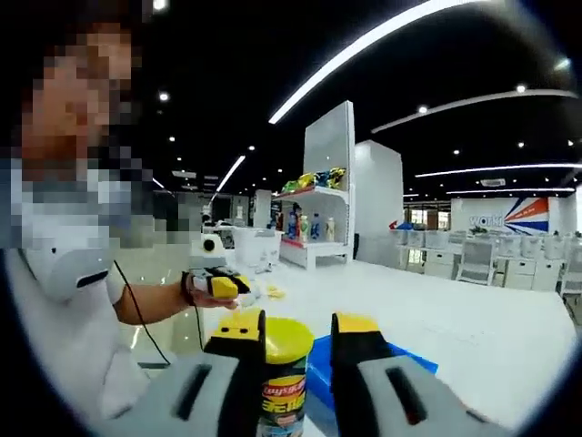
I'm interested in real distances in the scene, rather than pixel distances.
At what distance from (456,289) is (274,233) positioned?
1.12 metres

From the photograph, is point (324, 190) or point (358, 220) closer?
point (324, 190)

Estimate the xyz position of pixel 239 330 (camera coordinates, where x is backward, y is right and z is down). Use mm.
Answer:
(-80, -30, 55)

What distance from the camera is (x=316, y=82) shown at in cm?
167.7

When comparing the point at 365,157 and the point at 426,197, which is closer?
the point at 365,157

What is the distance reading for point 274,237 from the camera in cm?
122.7

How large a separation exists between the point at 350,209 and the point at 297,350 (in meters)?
1.28

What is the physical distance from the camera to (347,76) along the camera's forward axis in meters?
1.94

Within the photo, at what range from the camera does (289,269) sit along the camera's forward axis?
118.9cm

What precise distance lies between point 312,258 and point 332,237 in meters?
0.27

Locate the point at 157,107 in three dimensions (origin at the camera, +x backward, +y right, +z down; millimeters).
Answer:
(-2204, -2510, -1947)

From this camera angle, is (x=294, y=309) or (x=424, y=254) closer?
(x=294, y=309)

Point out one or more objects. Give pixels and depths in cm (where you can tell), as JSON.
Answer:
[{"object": "blue box", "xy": [326, 381], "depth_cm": 20.9}, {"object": "chip container", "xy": [285, 391]}, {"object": "yellow lid", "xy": [288, 340], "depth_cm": 15.3}]

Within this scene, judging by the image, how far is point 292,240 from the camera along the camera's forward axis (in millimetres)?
1321

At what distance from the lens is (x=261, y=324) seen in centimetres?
8.8

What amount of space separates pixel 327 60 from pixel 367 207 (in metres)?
2.12

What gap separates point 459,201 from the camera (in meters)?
5.00

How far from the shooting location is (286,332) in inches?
6.48
